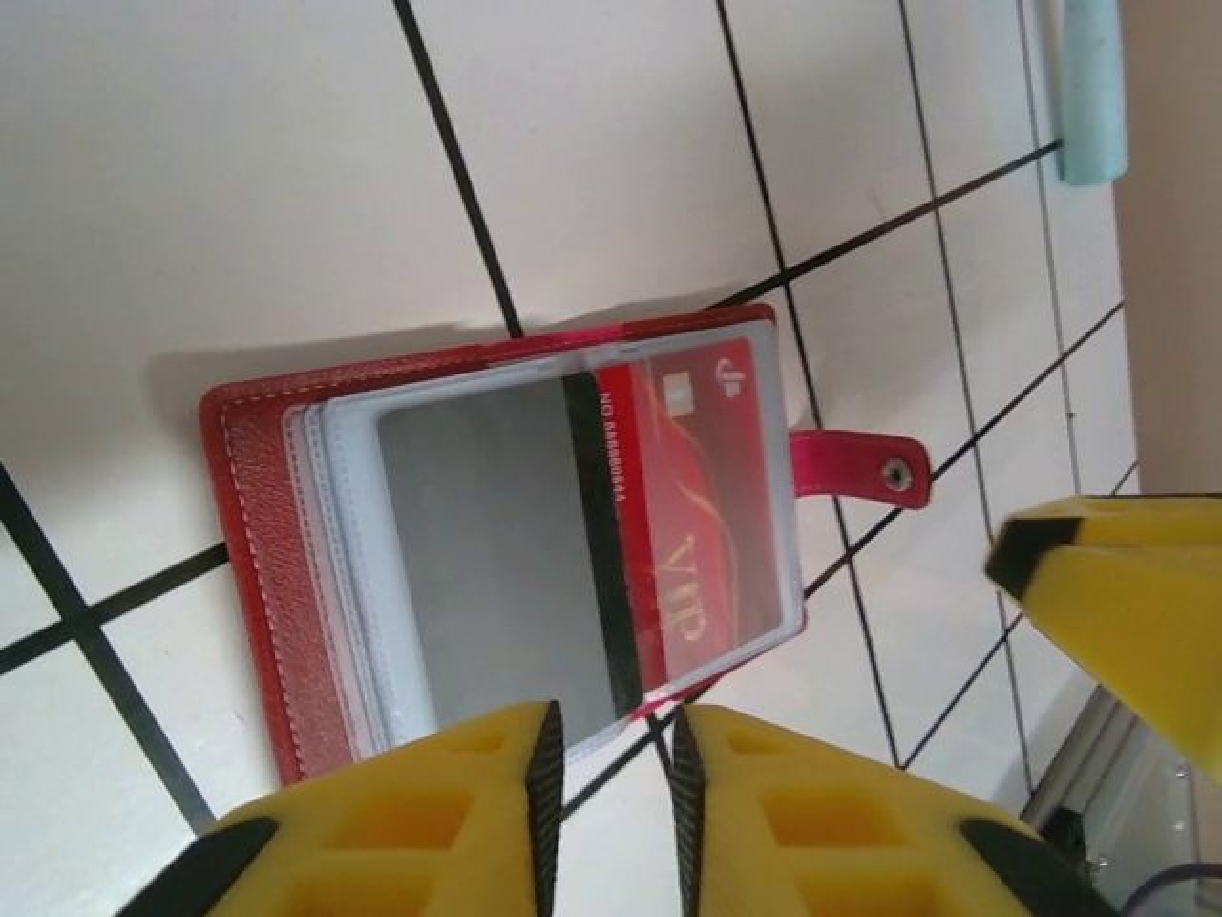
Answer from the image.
| the red credit card at (680, 411) distance from viewpoint | 19.5 centimetres. |
| longest extent of the red credit card at (680, 411) | 8.4 centimetres. |
